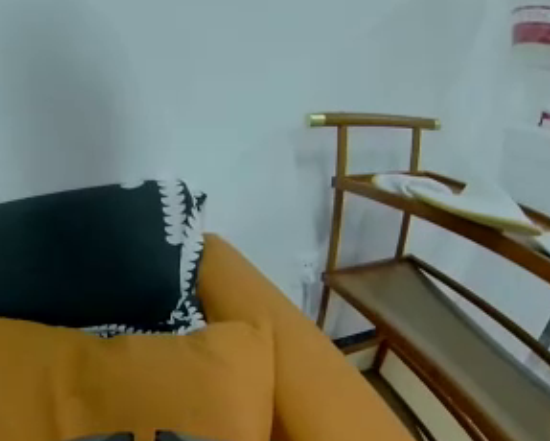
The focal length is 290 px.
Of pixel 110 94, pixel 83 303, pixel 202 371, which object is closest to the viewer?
pixel 202 371

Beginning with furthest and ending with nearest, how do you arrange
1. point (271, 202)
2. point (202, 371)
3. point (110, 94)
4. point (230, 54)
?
point (271, 202) → point (230, 54) → point (110, 94) → point (202, 371)

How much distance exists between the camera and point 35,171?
1.339ft

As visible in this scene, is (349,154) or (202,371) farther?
(349,154)

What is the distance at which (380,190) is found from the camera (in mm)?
521

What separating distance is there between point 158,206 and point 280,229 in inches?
12.40

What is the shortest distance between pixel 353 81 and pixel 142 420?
76.1cm

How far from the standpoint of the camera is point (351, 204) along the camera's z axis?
797 millimetres

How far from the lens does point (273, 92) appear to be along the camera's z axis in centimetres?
61.3

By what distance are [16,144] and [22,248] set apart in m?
0.192

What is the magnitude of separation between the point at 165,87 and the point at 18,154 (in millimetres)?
294

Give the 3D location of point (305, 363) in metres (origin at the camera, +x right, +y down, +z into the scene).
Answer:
(0.037, 0.134, 0.273)

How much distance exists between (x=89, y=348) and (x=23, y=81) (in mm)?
466

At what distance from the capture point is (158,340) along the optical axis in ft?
0.871

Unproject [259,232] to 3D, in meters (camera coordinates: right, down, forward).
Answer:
(-0.034, 0.028, 0.689)

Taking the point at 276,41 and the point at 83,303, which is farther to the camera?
the point at 276,41

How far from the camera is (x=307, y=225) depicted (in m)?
0.752

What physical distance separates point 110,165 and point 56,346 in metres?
0.351

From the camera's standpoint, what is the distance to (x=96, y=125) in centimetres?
45.4

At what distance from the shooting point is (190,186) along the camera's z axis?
575 mm

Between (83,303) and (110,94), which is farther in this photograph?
(110,94)

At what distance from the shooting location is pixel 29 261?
1.205 feet

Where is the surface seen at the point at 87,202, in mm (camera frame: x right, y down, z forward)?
(-313, -46, 435)
